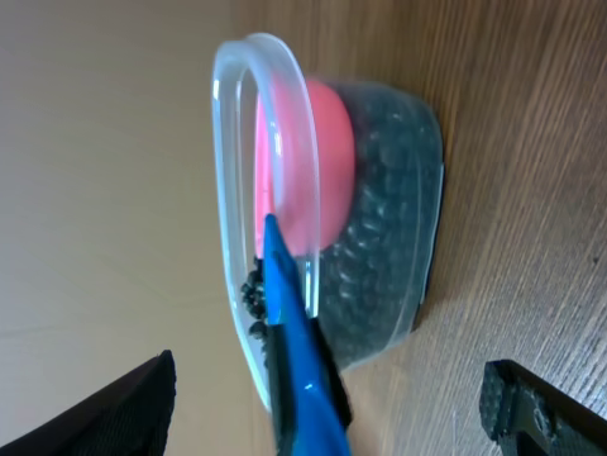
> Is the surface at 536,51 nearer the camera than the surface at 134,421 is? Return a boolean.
false
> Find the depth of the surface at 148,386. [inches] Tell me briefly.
Its depth is about 3.3in.
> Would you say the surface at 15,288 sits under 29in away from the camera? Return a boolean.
true
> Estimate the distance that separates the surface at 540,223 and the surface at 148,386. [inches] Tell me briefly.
About 4.6in.
